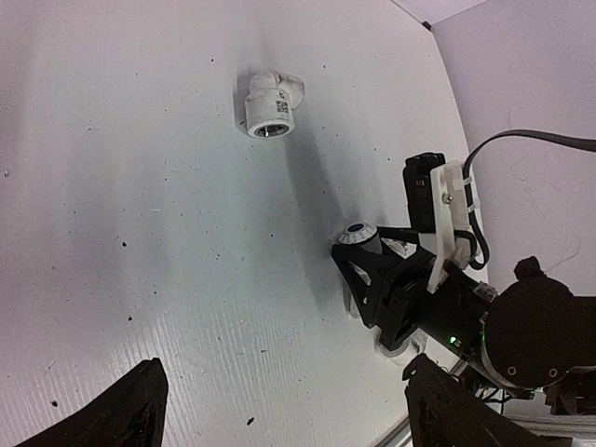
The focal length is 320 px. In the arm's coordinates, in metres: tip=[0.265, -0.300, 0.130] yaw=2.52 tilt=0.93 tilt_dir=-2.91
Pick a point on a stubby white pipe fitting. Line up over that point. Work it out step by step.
Stubby white pipe fitting: pixel (276, 95)
Going straight down, the gripper lands at: (160, 327)
Gap right in the image ≈ 0.064 m
Gap up in the image ≈ 0.172 m
Image right, in the arm's axes = (cos(yaw), sin(yaw)) = (cos(2.52), sin(2.52)) = (-0.813, 0.582)
Image up, in the arm's axes = (-sin(yaw), cos(yaw)) = (-0.582, -0.813)
Move = gap right × image right + gap up × image up = 0.064 × (-0.813, 0.582) + 0.172 × (-0.582, -0.813) = (-0.152, -0.103) m
Goal = tip + move = (0.265, -0.300) + (-0.152, -0.103) = (0.113, -0.403) m
Length of the move = √((-0.152)² + (-0.103)²) = 0.184 m
Already lined up (within 0.02 m)? 0.184 ≥ 0.02, so no
